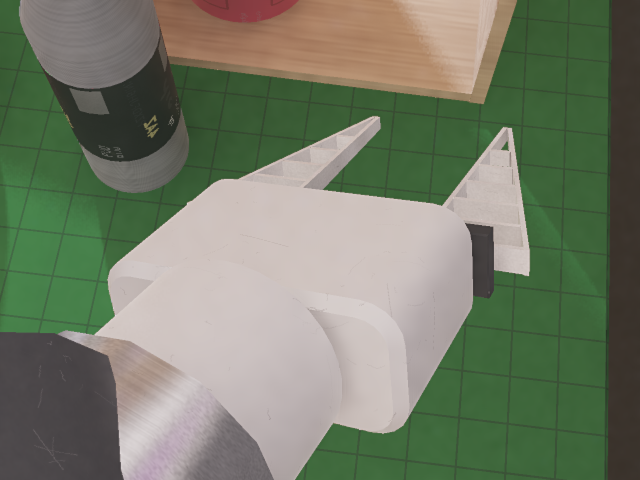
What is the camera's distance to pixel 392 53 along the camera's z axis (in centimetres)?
57.2

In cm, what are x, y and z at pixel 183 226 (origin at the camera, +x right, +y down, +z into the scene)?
(-4.0, -0.4, 27.7)

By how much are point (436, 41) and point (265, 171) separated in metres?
0.261

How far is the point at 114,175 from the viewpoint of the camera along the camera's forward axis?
52.7cm

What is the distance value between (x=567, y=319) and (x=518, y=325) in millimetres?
27

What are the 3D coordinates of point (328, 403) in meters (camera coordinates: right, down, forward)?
(0.002, 0.041, 0.235)

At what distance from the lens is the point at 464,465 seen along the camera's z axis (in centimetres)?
48.9

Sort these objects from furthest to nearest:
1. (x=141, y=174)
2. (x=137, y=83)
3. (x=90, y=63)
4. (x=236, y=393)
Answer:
(x=141, y=174) > (x=137, y=83) > (x=90, y=63) > (x=236, y=393)

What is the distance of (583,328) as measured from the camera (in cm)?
51.7

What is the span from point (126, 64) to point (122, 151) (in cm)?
7.6

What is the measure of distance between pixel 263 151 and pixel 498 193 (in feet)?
0.837

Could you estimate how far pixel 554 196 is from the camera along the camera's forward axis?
1.793 ft

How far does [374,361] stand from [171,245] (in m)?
0.070

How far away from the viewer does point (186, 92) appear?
1.874ft

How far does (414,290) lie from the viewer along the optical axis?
24.3cm

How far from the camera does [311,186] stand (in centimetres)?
33.8

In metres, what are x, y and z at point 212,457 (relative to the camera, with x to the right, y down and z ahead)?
(-0.021, 0.043, 0.185)

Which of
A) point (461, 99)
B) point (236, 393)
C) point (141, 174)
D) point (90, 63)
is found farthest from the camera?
point (461, 99)

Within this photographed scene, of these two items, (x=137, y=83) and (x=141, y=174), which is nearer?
(x=137, y=83)

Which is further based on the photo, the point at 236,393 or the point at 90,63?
the point at 90,63

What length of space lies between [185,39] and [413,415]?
26.3cm

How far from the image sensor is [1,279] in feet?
1.725
